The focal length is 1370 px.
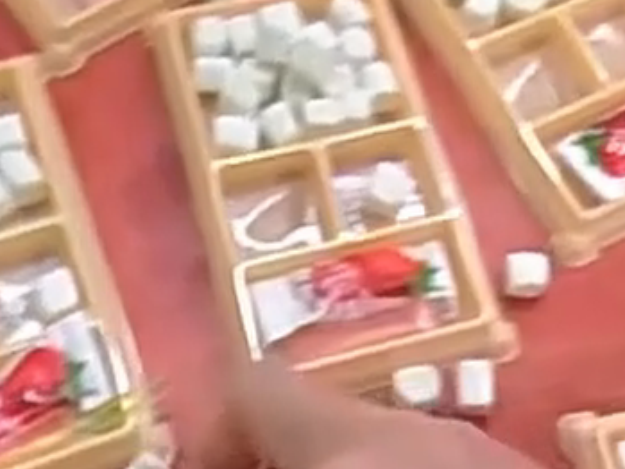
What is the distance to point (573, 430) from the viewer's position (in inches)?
15.15

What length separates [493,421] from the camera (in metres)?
0.390

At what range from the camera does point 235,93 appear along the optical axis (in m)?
0.423

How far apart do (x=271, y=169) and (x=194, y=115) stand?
0.096 ft

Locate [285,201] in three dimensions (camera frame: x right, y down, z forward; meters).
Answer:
(-0.008, -0.010, 0.419)

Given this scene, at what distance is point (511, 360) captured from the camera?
39.8cm

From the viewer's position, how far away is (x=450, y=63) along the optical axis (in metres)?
0.435

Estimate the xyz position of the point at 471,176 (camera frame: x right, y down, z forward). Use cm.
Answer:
(5.0, -1.8, 42.6)

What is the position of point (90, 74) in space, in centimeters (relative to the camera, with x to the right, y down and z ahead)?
(-7.1, -5.1, 43.8)

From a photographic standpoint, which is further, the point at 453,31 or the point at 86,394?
the point at 453,31

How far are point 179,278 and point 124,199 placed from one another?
30 mm

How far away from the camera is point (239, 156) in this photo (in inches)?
16.39

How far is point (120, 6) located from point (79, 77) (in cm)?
2.7

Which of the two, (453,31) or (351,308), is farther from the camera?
(453,31)

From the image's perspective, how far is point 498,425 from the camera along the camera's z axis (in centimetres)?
39.1

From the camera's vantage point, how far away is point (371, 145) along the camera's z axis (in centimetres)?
42.3

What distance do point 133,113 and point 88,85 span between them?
0.057ft

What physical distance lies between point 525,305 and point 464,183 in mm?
44

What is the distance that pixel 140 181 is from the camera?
426 mm

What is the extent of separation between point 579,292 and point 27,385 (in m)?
0.161
